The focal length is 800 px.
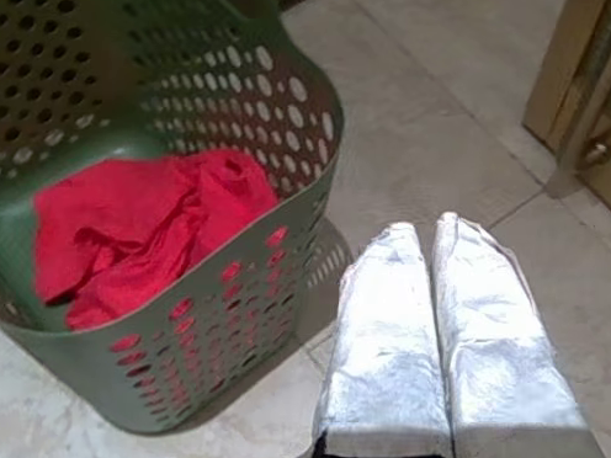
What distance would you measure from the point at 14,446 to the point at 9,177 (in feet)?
0.893

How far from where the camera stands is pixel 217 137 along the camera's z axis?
75.2 cm

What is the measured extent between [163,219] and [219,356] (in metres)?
0.174

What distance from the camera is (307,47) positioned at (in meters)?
0.969

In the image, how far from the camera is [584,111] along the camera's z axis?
70.2cm

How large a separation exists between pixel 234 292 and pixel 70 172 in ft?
1.294

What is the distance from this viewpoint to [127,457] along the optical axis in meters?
0.706

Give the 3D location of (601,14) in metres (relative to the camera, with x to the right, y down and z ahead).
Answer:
(0.272, -0.196, 0.718)

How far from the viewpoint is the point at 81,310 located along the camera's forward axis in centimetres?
73.6

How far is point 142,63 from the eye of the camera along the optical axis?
78.7 centimetres

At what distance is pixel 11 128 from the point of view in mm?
797

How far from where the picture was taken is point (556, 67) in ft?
2.647

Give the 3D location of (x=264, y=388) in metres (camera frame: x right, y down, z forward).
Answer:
(-0.037, 0.150, 0.740)

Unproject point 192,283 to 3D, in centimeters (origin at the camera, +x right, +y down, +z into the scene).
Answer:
(-6.5, 3.3, 47.5)

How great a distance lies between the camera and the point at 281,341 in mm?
704

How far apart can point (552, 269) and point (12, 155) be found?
55.9 centimetres
